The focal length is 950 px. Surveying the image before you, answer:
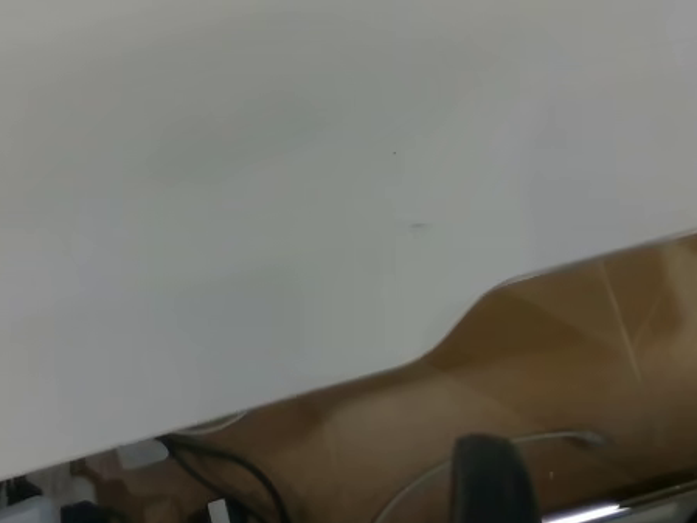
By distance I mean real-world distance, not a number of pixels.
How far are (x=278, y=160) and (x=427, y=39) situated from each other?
0.093 meters

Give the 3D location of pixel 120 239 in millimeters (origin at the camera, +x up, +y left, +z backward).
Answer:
(10, 106, -441)

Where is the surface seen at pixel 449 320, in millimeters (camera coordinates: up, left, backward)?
(-27, -47, -440)

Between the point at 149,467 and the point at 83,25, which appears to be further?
the point at 149,467

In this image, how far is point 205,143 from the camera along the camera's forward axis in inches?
17.67

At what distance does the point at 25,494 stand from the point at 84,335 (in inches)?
30.97

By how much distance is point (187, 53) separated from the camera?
45.5 cm

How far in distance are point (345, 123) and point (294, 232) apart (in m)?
0.058

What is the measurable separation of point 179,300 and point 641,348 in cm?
92.8

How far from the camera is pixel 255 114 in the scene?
452mm

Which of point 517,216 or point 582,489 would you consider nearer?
point 517,216

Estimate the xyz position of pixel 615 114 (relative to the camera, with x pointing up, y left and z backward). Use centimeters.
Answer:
(7.0, -12.6, -45.7)

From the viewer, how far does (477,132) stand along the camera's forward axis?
0.454 meters

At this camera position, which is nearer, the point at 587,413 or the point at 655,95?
the point at 655,95

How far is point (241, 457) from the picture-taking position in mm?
1196

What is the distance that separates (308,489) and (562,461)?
1.069ft

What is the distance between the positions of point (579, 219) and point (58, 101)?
0.251 m

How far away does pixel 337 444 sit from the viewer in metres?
1.199

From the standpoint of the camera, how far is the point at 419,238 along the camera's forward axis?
44.5cm

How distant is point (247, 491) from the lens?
1.183 metres

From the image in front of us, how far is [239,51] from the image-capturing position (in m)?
0.456
